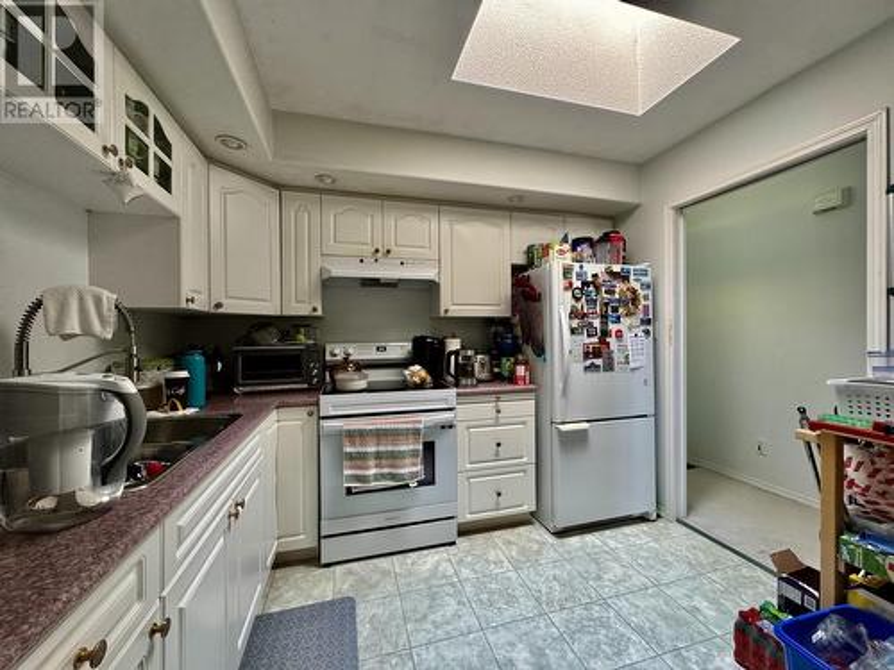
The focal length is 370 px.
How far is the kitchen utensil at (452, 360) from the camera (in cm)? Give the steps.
Edge pixels: (453, 337), (453, 377)
Real span ≈ 25.9 cm
Apparent span = 377 - 337 = 40 px
Depth = focal length × real span / apparent span = 370 × 25.9 / 40 = 239.6 cm
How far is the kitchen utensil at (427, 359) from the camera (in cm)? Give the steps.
Edge pixels: (434, 335), (434, 381)
Real span ≈ 31.0 cm
Apparent span = 381 - 335 = 46 px
Depth = focal length × real span / apparent span = 370 × 31.0 / 46 = 249.3 cm
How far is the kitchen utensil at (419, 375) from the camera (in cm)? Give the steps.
Edge pixels: (404, 378), (431, 378)
Real span ≈ 16.6 cm
Apparent span = 431 - 404 = 27 px
Depth = focal length × real span / apparent span = 370 × 16.6 / 27 = 227.5 cm
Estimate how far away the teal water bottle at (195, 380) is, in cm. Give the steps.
Edge pixels: (192, 350), (200, 409)
Real span ≈ 28.9 cm
Apparent span = √((200 - 192)² + (409 - 350)²) = 60 px
Depth = focal length × real span / apparent span = 370 × 28.9 / 60 = 178.2 cm
